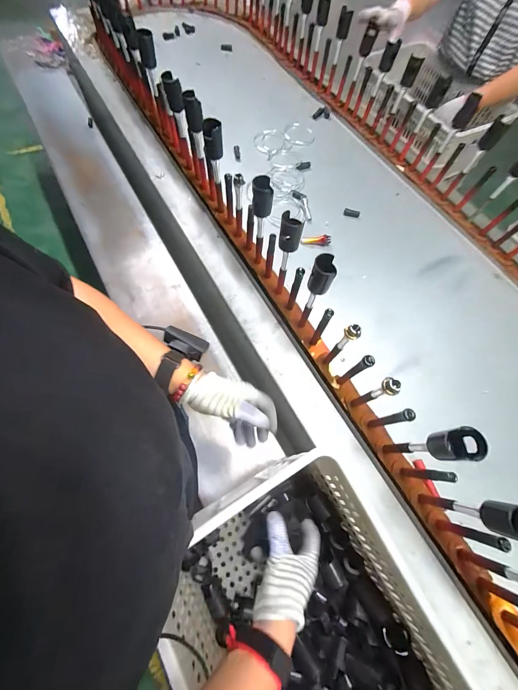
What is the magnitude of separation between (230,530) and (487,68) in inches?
69.25

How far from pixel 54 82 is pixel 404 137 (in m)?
1.666

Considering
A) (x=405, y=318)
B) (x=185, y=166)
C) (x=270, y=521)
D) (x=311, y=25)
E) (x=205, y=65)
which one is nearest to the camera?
(x=270, y=521)

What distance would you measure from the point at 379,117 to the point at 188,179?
0.755 metres

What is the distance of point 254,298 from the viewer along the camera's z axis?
28.50 inches

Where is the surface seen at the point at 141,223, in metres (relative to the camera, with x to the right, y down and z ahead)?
(-0.438, -0.452, 1.027)

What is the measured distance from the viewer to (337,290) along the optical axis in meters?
0.773

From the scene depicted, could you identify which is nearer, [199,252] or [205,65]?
[199,252]

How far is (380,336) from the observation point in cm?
71.3

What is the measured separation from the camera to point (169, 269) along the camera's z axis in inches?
37.93

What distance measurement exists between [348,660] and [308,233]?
102.1 cm

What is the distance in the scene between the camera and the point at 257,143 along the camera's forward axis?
1013 mm

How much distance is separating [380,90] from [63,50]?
5.260 ft

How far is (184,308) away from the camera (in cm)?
89.8

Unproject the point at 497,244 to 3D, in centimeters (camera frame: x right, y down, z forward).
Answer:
(71.2, -29.9, 82.1)

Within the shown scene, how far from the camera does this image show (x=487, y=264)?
2.624ft

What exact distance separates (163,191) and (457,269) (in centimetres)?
89.6

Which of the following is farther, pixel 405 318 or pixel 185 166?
pixel 185 166

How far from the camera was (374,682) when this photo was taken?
52.0 cm

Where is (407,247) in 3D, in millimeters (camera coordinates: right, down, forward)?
(433, -286, 804)

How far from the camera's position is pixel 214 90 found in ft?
4.086

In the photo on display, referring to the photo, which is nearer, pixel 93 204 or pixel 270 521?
pixel 270 521

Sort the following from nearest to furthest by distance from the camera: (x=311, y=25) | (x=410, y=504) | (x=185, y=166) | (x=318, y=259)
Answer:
(x=318, y=259), (x=410, y=504), (x=185, y=166), (x=311, y=25)
